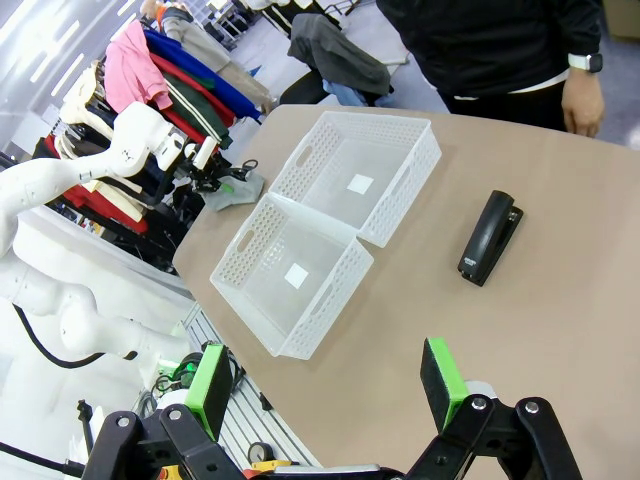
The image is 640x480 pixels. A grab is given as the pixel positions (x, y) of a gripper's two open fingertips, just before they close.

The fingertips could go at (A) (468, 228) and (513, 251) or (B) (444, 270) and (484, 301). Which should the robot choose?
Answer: A

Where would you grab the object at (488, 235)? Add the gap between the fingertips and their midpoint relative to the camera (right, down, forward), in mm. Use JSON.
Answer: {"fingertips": [[471, 227], [511, 248]], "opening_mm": 68, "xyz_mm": [221, -12, 434]}

